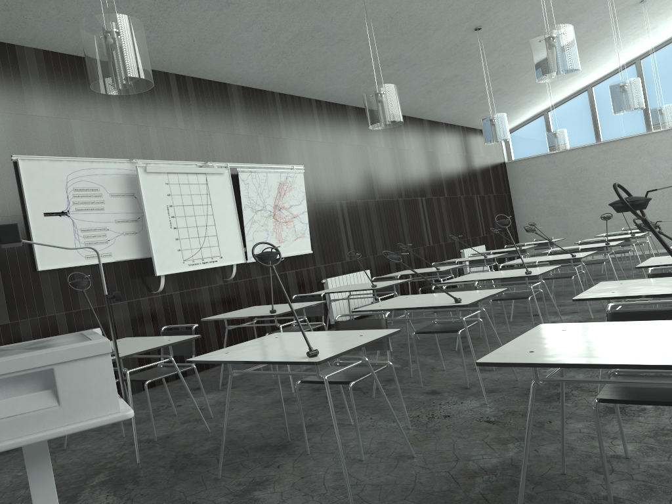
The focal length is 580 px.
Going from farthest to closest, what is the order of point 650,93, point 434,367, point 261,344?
1. point 650,93
2. point 434,367
3. point 261,344

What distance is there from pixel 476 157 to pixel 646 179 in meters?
3.54

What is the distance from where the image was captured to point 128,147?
5829 mm

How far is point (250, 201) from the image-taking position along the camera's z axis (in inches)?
271

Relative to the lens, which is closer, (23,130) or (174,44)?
(23,130)

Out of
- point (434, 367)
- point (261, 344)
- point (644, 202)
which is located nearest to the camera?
point (644, 202)

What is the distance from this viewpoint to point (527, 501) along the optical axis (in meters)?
2.37

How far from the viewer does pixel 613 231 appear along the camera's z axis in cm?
1277

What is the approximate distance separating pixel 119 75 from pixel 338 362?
2105 mm

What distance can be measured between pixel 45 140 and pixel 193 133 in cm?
171

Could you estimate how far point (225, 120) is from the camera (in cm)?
695

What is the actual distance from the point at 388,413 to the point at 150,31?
4260 mm

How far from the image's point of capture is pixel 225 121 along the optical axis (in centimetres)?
694

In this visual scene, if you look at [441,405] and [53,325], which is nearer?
[441,405]

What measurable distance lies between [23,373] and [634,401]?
2151mm

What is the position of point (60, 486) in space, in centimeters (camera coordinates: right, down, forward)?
(-157, 134, 332)

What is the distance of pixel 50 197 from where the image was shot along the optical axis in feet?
16.7

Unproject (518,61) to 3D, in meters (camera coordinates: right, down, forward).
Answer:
(3.14, -3.28, 10.03)

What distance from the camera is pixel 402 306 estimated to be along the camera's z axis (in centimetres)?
394

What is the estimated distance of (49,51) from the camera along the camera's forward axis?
5.34 m

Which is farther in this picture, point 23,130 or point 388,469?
point 23,130

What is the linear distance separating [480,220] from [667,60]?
5052 millimetres

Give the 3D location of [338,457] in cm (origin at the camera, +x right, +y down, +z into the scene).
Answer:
(1, 111, 316)
